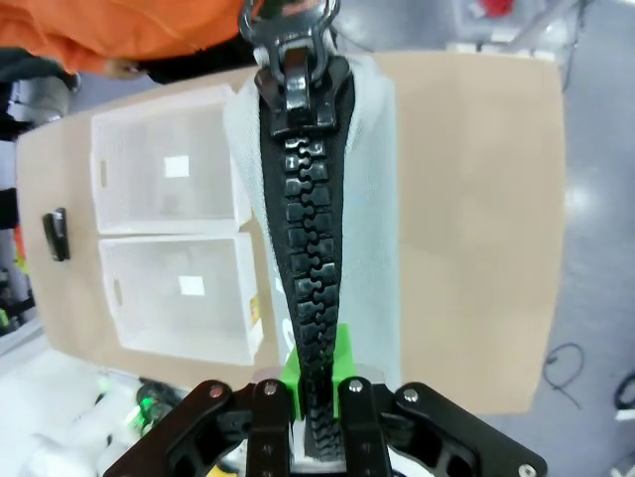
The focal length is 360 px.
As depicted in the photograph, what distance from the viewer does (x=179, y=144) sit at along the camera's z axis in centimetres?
56.3

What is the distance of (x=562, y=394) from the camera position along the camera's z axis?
1387 mm

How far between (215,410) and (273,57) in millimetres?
108

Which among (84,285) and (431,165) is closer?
(431,165)

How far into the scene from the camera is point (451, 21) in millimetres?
1158

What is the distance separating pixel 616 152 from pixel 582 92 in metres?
0.287

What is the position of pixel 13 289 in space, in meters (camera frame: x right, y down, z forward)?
(-2.395, 0.343, 2.046)

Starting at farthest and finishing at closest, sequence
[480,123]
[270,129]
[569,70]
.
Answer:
[569,70], [480,123], [270,129]

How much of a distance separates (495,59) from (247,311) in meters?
0.525

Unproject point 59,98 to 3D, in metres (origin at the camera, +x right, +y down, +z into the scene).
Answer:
(-1.471, -0.820, 1.516)

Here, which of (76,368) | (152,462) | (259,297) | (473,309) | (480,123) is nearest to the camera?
(152,462)

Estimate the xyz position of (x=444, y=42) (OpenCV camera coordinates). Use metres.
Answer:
(0.475, -0.787, 1.189)

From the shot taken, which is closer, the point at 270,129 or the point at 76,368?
the point at 270,129

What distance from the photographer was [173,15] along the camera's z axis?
0.437 meters

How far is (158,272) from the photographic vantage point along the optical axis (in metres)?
0.632

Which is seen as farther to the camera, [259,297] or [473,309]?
[259,297]

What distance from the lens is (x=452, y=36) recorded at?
3.849ft

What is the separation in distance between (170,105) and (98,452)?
0.872m

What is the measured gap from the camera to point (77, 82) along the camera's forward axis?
60.73 inches

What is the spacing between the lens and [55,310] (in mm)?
748

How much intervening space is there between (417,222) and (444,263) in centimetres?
7.5

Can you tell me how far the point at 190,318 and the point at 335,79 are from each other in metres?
0.617

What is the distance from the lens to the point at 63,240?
660 millimetres
